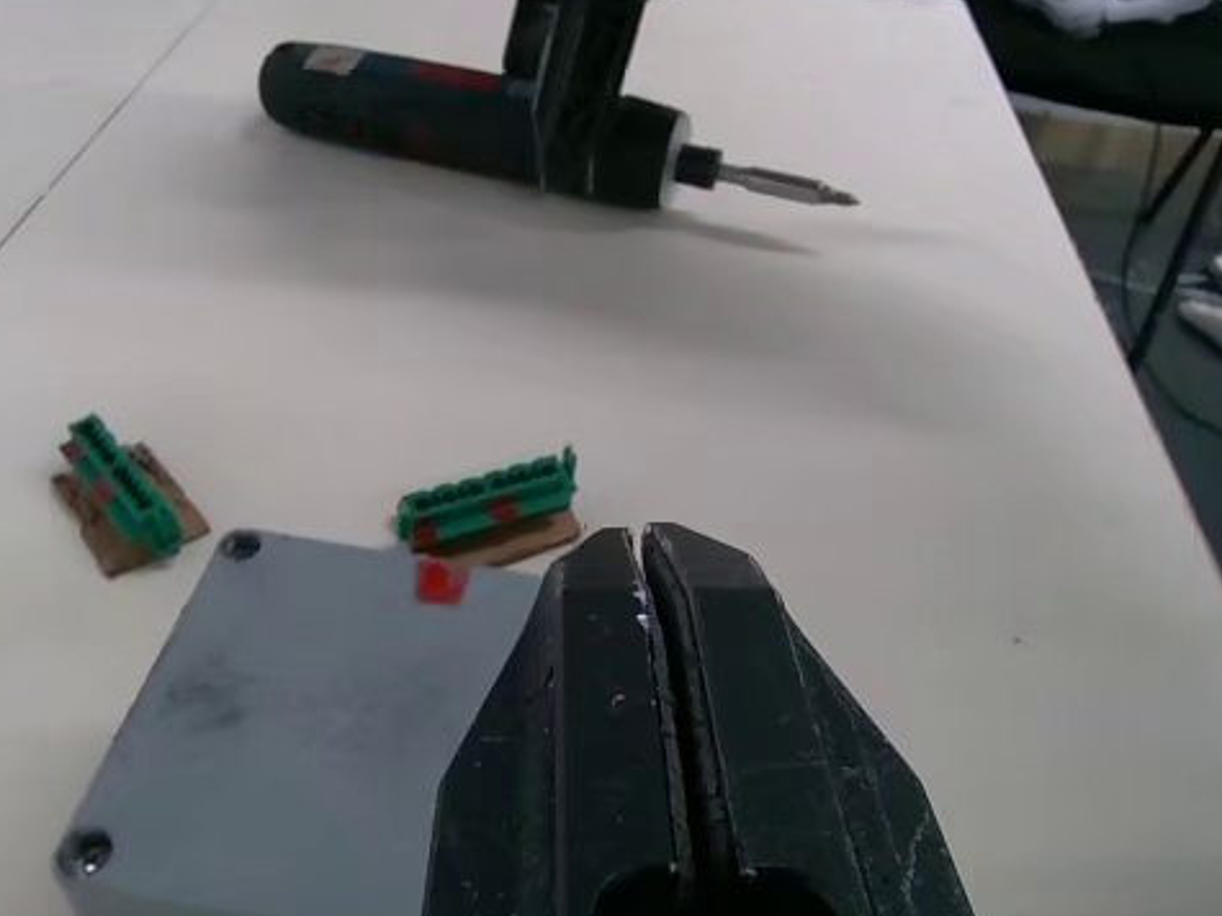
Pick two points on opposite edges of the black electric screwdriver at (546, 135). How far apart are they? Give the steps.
Real span ≈ 22.4 cm
Edges: (262, 78), (849, 196)
Span in pixels = √((849 - 262)² + (196 - 78)²) = 599 px
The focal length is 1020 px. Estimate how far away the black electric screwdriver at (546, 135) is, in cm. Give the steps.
Depth = focal length · real span / span in pixels = 1020 · 22.4 / 599 = 38.1 cm
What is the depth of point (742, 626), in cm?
7.3
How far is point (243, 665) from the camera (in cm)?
16.7
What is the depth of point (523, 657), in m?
0.075
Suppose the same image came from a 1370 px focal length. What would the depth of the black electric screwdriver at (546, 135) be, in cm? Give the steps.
Depth = focal length · real span / span in pixels = 1370 · 22.4 / 599 = 51.2 cm
